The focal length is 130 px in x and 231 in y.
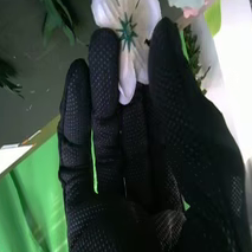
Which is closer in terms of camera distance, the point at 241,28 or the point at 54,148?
the point at 54,148

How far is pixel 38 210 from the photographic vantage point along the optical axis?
1.174 meters

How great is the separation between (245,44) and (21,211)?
12.729 feet

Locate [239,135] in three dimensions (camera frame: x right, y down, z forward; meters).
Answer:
(2.156, 0.101, 2.484)

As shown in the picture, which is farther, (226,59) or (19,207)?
(226,59)

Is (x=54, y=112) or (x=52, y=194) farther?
(x=52, y=194)

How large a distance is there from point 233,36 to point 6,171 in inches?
136.08

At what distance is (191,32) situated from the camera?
2.823 m

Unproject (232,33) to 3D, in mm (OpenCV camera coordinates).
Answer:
(2091, -1020, 2565)

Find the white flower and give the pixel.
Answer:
[106, 11]

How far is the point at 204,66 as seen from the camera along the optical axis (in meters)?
2.761

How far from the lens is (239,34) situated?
261.9 centimetres

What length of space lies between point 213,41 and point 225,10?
43.9 centimetres

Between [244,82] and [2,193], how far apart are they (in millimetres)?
3765

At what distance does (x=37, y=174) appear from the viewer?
3.880 feet

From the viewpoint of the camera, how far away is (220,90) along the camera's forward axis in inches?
102.78

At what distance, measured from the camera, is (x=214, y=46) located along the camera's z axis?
2517 mm

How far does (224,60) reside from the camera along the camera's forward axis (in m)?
2.492
